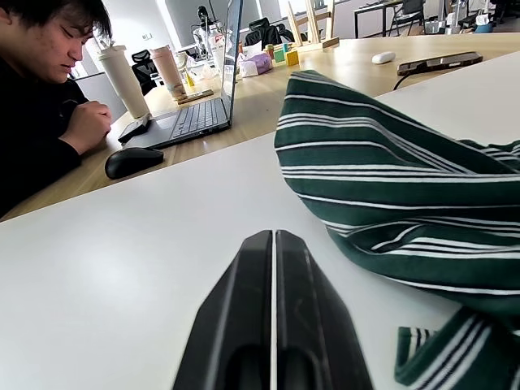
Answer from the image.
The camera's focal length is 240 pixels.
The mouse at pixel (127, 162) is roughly forty-one millimetres across.
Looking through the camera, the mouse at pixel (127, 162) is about four hundred fifteen millimetres away.
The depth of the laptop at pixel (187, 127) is five hundred thirty-six millimetres.
